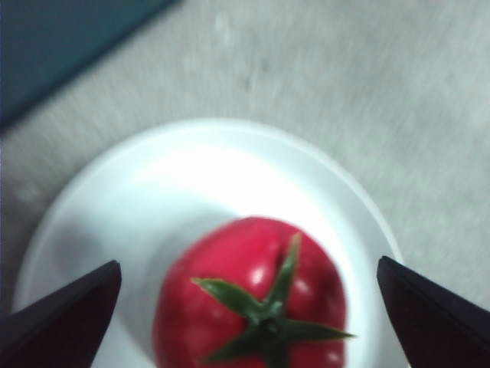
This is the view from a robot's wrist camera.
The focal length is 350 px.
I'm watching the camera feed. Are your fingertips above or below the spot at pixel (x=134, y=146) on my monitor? In the image, the fingertips are below the spot at pixel (x=134, y=146).
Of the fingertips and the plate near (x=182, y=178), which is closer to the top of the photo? The plate near (x=182, y=178) is nearer the top of the photo than the fingertips.
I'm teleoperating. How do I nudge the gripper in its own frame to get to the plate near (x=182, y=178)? Approximately 4.0 cm left, 0.4 cm up and 8.3 cm forward.
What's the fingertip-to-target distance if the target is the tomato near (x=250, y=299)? roughly 1.1 cm
